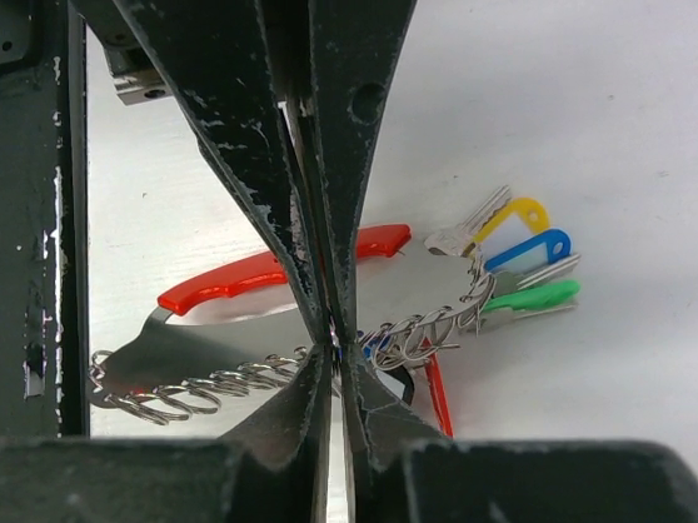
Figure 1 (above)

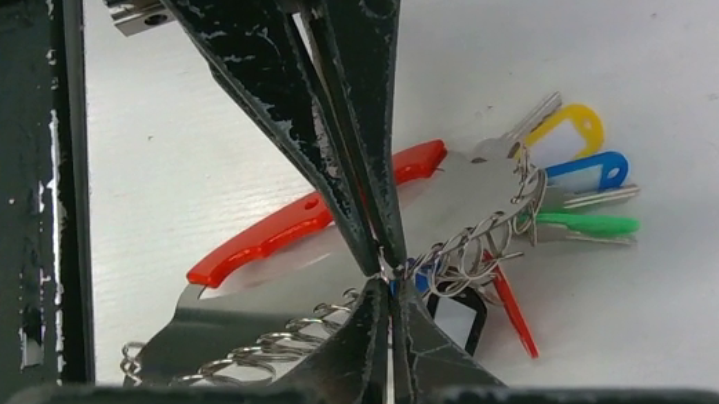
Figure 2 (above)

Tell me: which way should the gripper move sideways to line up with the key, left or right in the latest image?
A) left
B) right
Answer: B
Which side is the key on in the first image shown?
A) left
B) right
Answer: B
